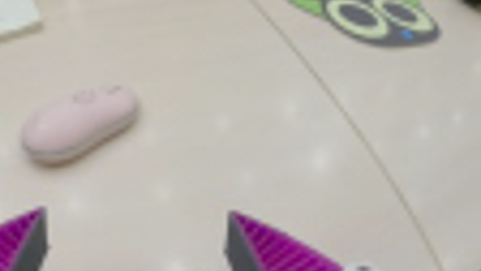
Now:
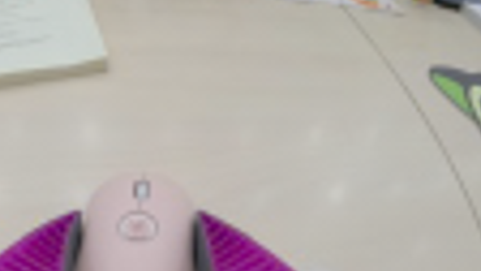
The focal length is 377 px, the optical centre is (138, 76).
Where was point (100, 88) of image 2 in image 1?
[39, 38]
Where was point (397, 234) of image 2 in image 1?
[230, 84]
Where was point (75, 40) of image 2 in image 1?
[22, 16]
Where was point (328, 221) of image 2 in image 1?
[176, 79]
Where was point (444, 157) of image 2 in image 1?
[285, 42]
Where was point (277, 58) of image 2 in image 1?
[156, 5]
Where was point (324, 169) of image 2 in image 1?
[177, 56]
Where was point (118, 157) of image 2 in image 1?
[48, 67]
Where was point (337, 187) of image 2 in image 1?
[185, 63]
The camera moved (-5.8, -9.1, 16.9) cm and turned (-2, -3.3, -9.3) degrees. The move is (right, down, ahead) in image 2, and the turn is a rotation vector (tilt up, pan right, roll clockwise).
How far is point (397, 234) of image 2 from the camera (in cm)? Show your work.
Same point in image 1: (230, 84)
Lens distortion: too large to triangulate
Estimated depth ≈ 18.1 cm
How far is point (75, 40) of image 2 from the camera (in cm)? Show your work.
Same point in image 1: (22, 16)
Lens distortion: too large to triangulate
Estimated depth ≈ 33.1 cm
